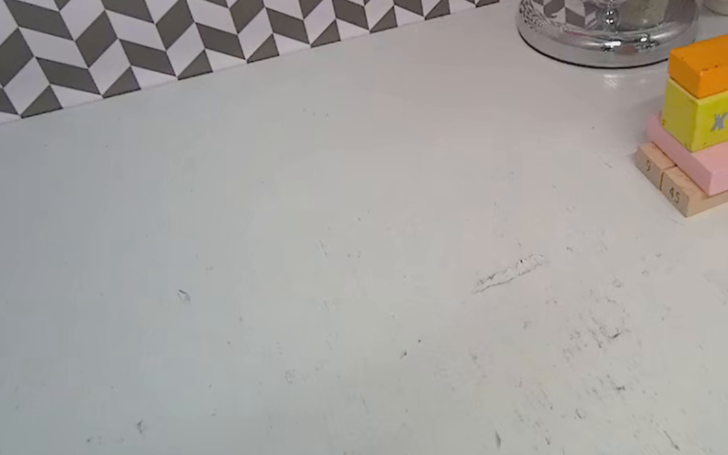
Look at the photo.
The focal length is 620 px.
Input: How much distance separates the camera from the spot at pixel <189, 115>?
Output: 47.6 centimetres
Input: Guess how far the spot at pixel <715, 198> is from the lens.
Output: 30.2 centimetres
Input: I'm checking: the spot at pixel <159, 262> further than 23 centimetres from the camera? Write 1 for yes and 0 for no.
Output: 1
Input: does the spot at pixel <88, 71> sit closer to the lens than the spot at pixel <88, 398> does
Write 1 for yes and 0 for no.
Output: 0
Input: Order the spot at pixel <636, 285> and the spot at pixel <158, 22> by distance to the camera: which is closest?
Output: The spot at pixel <636, 285>
